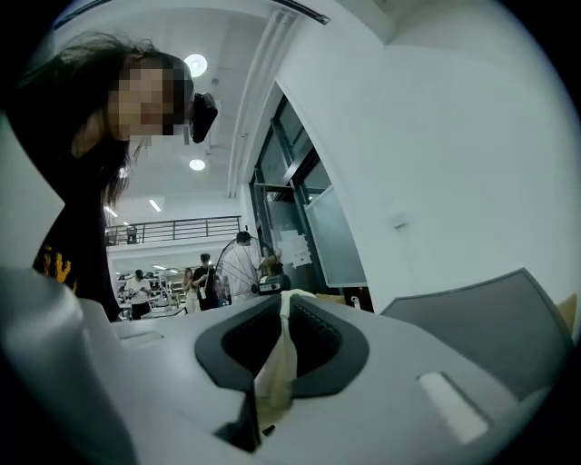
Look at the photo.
true distance the point at (386,219) to the point at (298,220)	149 centimeters.
the point at (290,189) depth	231 centimeters.
camera-to-point at (298,220) distance	221 centimeters.
lens-to-point at (181,158) distance	347 centimeters.
